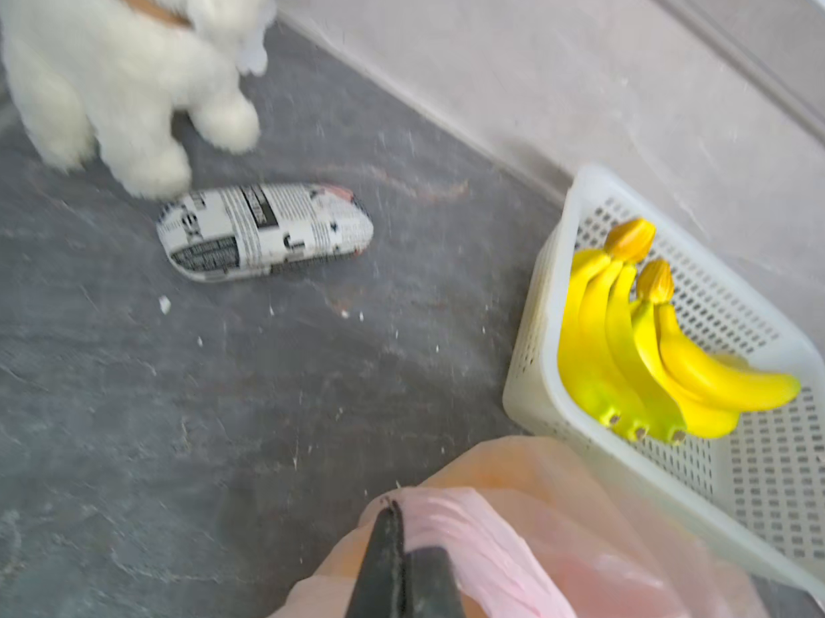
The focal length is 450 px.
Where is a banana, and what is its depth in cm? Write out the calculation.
Location: (738, 389)
Edges: (659, 336), (779, 406)
Apparent size = √((779 − 659)² + (406 − 336)²) = 139 px
True size ≈ 13.0 cm
Depth = focal length × true size / apparent size = 450 × 13.0 / 139 = 42.1 cm
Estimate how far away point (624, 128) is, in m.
0.52
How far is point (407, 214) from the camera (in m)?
0.45
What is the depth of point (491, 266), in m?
0.47
